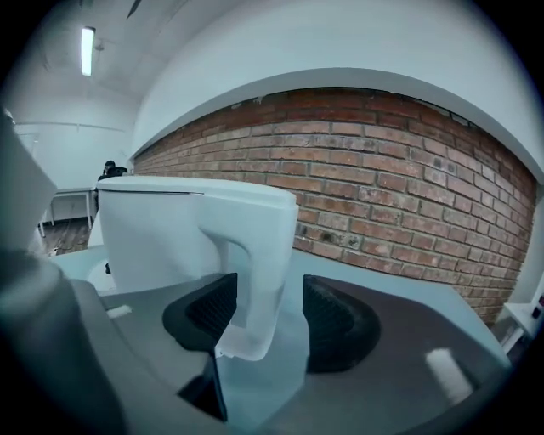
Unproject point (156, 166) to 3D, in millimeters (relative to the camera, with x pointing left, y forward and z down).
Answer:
(1347, 1171, -568)

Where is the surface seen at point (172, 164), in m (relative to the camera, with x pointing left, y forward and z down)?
(0.897, 0.957, -0.452)

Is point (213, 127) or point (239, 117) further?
point (213, 127)

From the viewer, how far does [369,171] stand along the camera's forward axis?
368 millimetres

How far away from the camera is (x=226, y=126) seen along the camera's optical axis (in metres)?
0.629

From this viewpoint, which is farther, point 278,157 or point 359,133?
point 278,157

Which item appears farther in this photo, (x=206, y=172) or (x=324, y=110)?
(x=206, y=172)

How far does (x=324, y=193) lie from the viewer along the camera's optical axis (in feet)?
1.475

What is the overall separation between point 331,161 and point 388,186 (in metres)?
0.220

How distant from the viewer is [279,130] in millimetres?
500

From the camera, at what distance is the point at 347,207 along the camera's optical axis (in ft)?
1.369

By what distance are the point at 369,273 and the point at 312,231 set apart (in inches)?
10.48

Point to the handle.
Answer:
(252, 279)

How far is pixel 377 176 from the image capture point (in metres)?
0.357

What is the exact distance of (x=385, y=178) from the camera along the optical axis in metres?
0.345

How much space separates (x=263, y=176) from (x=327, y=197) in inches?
11.16

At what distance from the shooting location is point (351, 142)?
382 mm

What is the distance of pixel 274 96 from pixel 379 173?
1.860ft
